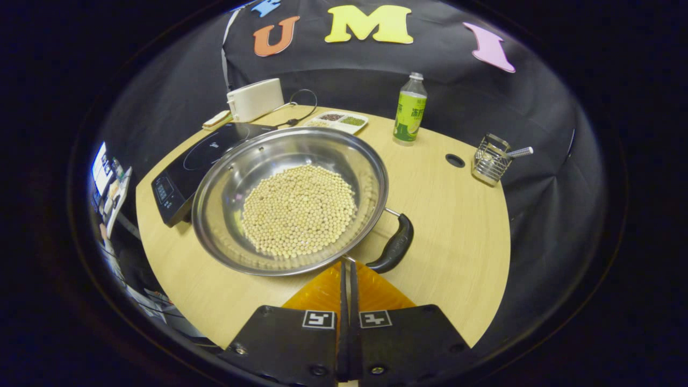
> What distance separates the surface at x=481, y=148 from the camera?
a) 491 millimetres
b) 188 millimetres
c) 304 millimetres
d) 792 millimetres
c
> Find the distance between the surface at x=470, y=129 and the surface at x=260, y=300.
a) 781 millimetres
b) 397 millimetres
a
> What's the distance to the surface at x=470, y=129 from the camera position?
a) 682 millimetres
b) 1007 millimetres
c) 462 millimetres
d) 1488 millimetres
c
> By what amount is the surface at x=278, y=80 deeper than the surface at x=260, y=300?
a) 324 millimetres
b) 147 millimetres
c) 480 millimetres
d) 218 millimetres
a
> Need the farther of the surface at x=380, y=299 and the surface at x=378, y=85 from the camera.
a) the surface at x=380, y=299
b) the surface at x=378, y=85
b
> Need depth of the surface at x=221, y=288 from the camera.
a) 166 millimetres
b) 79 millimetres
a
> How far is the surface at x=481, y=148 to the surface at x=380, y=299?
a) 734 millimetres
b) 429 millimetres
b
